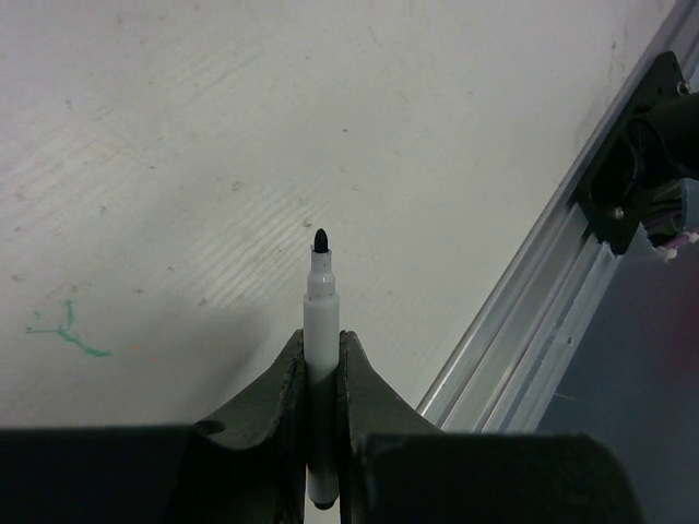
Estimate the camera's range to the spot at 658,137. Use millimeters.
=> 310 millimeters
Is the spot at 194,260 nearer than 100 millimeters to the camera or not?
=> no
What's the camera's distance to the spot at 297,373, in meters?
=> 0.104 meters
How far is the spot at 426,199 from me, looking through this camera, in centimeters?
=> 23.5 centimeters
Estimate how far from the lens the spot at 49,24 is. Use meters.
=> 0.144 meters
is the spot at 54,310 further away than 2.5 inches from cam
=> yes
